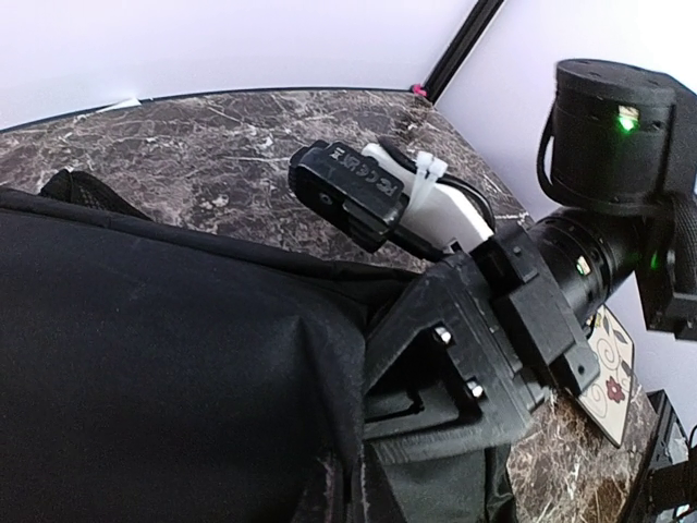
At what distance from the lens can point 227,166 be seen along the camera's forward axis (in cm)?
35.7

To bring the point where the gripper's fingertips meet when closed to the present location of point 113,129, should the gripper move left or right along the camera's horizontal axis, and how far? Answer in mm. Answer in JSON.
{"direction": "left", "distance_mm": 240}

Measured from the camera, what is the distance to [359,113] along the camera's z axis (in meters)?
0.506

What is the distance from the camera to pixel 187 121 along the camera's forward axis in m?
0.372

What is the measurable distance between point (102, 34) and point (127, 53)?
0.135 feet

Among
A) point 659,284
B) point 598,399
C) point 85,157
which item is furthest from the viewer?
point 598,399

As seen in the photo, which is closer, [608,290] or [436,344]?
[436,344]

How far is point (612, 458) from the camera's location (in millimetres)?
334

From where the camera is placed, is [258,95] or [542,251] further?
[258,95]

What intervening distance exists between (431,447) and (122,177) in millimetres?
332

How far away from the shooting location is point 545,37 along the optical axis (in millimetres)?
489

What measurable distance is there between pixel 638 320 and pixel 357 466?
0.651 metres

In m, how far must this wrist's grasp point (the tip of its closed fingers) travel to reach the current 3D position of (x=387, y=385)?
0.038

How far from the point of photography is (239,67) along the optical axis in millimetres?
433

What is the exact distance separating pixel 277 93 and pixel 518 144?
43.1cm

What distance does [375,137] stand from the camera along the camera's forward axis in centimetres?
48.4

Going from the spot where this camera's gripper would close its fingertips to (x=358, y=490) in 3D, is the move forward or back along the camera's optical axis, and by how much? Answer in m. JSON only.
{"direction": "back", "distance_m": 0.020}

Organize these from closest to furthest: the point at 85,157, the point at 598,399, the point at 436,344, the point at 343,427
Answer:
the point at 343,427 → the point at 436,344 → the point at 85,157 → the point at 598,399

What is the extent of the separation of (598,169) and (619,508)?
0.443 metres

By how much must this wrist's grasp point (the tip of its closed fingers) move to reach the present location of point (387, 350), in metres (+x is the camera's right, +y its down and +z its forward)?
(0.013, -0.027, 0.023)

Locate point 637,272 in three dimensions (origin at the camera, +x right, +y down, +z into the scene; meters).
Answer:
(0.166, 0.005, 0.162)

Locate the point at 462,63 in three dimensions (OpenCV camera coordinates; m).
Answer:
(0.242, -0.391, 0.636)

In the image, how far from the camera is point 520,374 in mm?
112

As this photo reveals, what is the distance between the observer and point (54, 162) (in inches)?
10.97

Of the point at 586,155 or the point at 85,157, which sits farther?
the point at 85,157

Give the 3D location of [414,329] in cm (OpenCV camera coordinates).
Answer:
(2.4, 2.1, 11.6)

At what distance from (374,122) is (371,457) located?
0.494m
